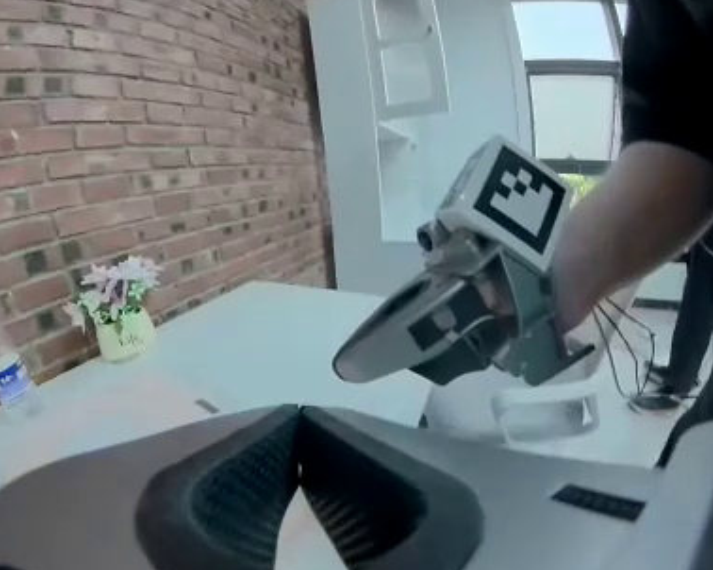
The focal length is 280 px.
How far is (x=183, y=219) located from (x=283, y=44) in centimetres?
90.8

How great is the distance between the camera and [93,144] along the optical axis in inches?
15.73

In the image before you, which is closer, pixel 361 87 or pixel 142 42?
pixel 142 42

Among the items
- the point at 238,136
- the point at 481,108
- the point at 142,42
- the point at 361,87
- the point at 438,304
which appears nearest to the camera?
the point at 438,304

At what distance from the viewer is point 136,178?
1.680 ft

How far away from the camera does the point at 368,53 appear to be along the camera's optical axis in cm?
97.9

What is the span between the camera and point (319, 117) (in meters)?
1.267

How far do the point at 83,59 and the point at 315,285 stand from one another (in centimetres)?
121.6

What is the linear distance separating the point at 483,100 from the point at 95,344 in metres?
2.583

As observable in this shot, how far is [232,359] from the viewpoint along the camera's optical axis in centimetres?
47.6

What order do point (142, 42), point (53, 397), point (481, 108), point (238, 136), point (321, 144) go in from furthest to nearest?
point (481, 108) → point (321, 144) → point (238, 136) → point (142, 42) → point (53, 397)

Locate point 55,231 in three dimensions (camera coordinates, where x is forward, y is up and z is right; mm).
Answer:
(358, 100, -573)

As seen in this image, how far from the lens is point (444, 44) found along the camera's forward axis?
5.910 feet

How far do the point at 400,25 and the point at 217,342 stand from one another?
4.260 feet

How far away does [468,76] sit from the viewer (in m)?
1.848

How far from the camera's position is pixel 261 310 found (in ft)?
2.211

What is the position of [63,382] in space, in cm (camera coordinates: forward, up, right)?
(35.7, -20.1, -54.6)

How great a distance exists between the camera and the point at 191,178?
65.9 centimetres

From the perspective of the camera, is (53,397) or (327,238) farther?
(327,238)

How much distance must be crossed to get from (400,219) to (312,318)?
1315 mm

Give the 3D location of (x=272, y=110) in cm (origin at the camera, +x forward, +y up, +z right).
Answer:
(93.9, 66.7, -29.7)

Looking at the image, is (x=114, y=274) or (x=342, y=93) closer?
(x=114, y=274)

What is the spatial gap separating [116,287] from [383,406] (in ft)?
1.670
